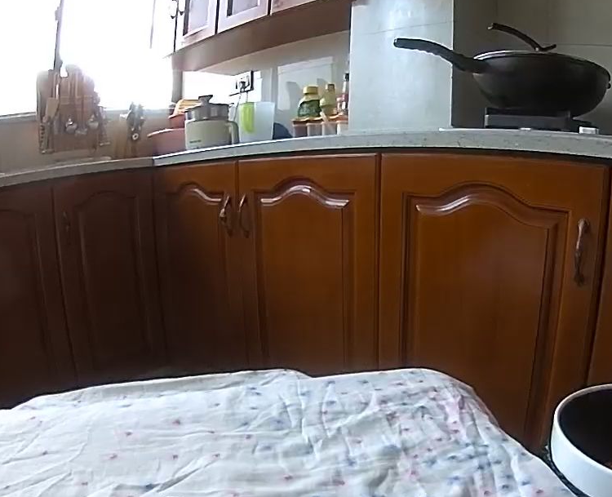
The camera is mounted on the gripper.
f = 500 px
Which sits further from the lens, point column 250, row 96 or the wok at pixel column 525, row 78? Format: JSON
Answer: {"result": "point column 250, row 96"}
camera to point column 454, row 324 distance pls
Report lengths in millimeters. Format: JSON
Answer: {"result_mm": 911}
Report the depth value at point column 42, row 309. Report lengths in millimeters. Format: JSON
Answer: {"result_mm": 1346}
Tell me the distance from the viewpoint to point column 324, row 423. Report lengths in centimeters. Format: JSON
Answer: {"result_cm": 42.9}
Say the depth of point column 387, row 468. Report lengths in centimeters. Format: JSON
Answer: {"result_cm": 35.0}
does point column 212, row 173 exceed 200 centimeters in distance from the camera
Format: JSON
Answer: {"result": false}
